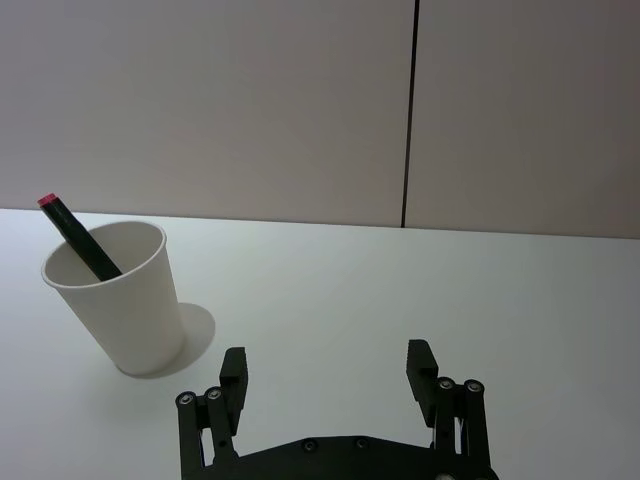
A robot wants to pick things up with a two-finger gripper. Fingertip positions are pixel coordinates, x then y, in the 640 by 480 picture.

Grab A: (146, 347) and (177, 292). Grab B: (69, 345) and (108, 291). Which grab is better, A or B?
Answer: B

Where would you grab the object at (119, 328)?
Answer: [[47, 241], [162, 216]]

